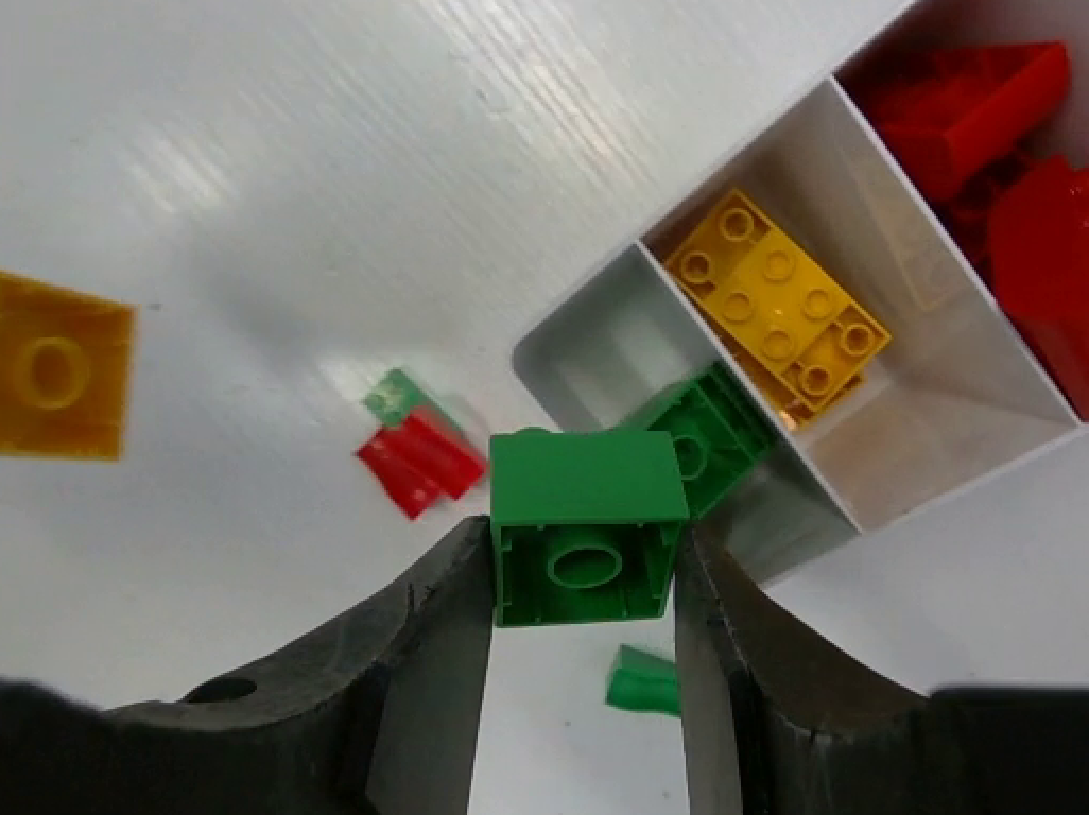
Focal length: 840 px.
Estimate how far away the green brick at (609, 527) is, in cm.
13.3
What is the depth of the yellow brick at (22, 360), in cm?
14.5
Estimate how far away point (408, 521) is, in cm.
30.4
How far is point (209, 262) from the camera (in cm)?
29.0
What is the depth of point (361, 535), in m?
0.305
